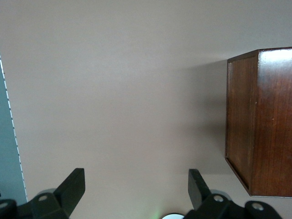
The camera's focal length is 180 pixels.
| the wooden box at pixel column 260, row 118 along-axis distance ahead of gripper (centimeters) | 23 |
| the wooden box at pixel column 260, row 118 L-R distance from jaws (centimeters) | right by 26 |
